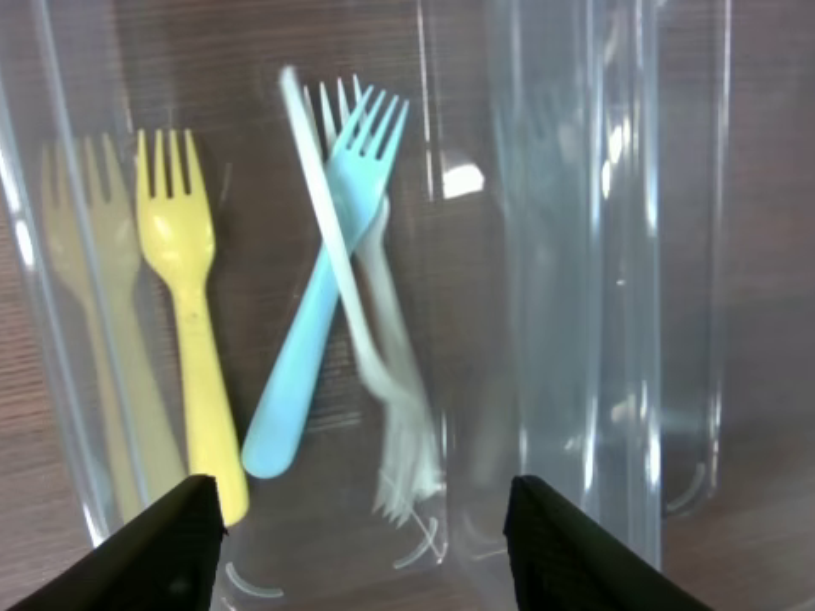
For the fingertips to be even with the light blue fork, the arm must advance 148 mm.
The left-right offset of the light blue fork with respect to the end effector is 4 mm left.
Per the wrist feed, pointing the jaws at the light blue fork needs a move up.
